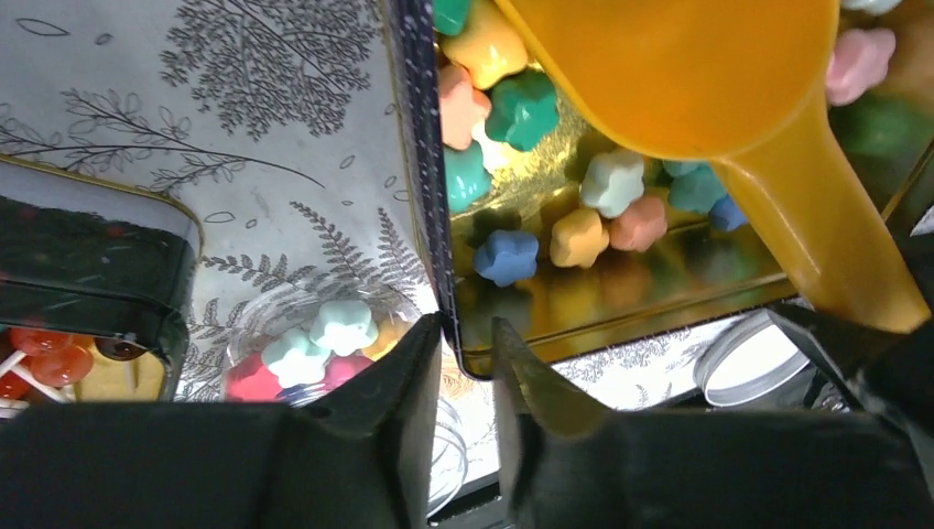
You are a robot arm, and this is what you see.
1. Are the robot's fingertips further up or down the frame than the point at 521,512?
up
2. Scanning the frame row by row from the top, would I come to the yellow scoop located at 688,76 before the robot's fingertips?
yes
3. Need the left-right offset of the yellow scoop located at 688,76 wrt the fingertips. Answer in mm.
right 55 millimeters
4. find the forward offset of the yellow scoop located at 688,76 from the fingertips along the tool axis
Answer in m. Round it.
0.03 meters
